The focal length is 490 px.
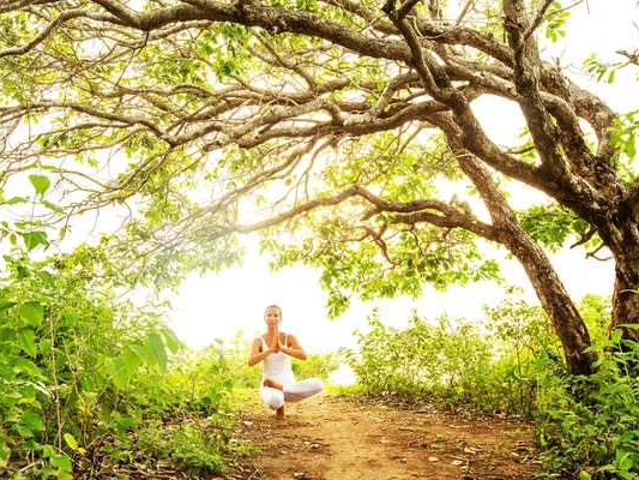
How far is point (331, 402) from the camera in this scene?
992 centimetres

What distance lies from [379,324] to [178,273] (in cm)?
490

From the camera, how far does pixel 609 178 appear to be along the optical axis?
20.2ft

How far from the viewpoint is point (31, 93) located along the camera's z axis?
5410 millimetres

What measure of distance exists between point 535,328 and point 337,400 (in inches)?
183

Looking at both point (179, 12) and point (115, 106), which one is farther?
point (115, 106)

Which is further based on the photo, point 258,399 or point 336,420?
point 258,399

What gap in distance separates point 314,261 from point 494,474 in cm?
495

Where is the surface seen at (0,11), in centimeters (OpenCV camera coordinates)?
(-200, -143, 307)

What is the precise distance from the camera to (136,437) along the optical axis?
4085 mm

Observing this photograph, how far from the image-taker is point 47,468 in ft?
7.32

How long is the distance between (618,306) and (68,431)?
19.1 ft

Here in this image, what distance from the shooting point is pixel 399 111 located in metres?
5.82

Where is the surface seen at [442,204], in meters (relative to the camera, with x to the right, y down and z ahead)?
(1.83, -0.52, 7.28)

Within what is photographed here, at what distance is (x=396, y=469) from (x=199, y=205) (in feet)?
11.8

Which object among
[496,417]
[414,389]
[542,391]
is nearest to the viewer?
[542,391]

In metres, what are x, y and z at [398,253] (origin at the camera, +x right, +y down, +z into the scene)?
(1.55, 0.27, 9.63)

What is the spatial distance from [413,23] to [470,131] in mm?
1463

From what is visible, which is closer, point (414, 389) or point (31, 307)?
point (31, 307)

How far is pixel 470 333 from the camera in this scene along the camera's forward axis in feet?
28.2

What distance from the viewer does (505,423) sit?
6.83 m

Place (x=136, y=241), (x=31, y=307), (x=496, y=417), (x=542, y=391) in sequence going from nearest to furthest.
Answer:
(x=31, y=307) < (x=542, y=391) < (x=136, y=241) < (x=496, y=417)

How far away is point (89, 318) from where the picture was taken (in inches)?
149
